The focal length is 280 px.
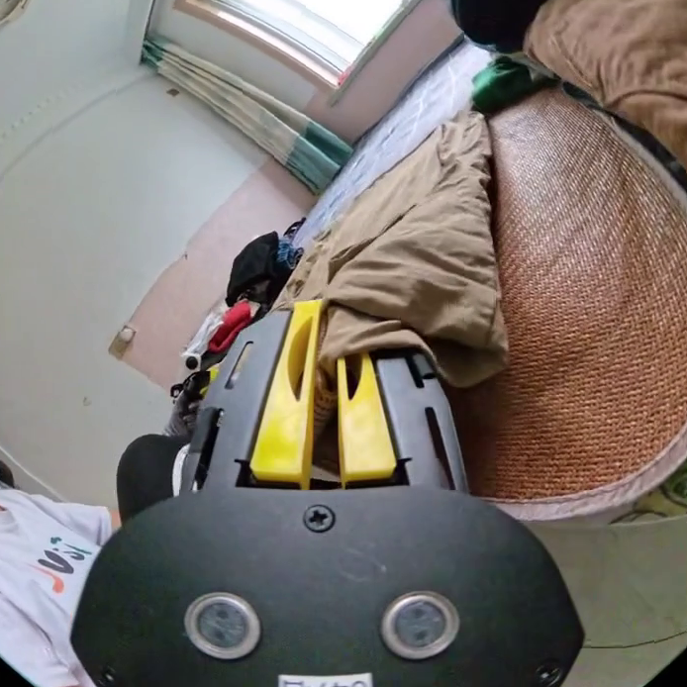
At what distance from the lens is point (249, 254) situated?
4.110 feet

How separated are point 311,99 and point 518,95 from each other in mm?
2603

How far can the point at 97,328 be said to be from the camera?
1602 millimetres

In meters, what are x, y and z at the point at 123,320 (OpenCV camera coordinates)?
(-1.659, -0.128, 1.713)

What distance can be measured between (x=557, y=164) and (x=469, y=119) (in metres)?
0.322

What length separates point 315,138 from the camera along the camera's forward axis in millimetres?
2198

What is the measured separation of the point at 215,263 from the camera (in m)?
2.108

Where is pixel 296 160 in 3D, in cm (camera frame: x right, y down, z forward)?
(-47.8, -182.1, 239.7)

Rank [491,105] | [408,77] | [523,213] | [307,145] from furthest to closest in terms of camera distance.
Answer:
[307,145] > [408,77] > [491,105] > [523,213]

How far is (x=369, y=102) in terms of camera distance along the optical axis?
1.897 m

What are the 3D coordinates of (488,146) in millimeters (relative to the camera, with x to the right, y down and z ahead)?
(236, -308, 338)

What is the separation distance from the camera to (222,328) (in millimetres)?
1102

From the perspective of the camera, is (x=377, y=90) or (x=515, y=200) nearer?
(x=515, y=200)

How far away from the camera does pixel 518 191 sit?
0.263 m

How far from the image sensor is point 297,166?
246.2cm

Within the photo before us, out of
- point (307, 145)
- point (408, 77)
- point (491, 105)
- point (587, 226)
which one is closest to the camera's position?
point (587, 226)

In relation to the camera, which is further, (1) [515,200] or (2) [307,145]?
(2) [307,145]

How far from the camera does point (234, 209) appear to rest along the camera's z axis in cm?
223.6

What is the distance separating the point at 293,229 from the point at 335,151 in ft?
2.835

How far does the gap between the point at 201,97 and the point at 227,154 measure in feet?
2.842

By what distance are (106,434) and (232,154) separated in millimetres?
2751

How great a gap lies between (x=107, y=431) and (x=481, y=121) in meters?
2.578

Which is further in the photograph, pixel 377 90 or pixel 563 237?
pixel 377 90
